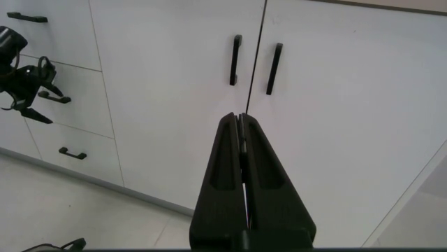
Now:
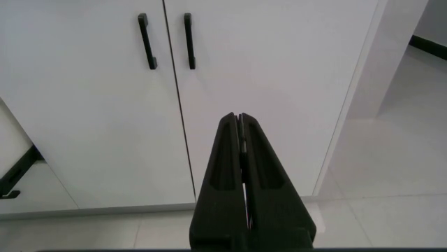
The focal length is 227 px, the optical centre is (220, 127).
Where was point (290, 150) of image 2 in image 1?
[341, 203]
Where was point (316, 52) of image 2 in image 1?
[403, 111]
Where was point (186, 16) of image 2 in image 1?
[278, 46]
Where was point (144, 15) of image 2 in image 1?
[241, 36]
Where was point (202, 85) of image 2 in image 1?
[271, 112]
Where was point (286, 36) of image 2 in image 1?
[373, 87]
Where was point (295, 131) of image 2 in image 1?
[352, 185]
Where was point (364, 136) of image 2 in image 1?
[432, 216]
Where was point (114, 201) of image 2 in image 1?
[154, 191]
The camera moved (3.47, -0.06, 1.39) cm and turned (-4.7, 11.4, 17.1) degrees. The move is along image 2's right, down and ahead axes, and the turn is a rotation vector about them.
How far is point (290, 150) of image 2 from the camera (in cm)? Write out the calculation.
Same point in image 1: (341, 203)
Lens distortion: small
Corrected for the turn = (341, 203) rotated by (4.7, -11.4, -17.1) degrees = (299, 149)
Parallax in x = 299 - 290 = 9 px, too small to triangulate
Estimated depth: about 69.0 cm
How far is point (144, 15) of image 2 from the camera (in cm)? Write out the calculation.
Same point in image 1: (241, 36)
Lens distortion: small
Corrected for the turn = (241, 36) rotated by (4.7, -11.4, -17.1) degrees = (164, 17)
Parallax in x = 164 - 144 = 20 px
Pixels from centre = 164 - 220 = -56 px
Depth = (focal length * move right - pixels from centre * move ahead) / parallax = (227 * 3.47 - (-56) * 1.39) / 20 = (787.69 - (-77.84)) / 20 = 865.53 / 20 = 43.3 cm
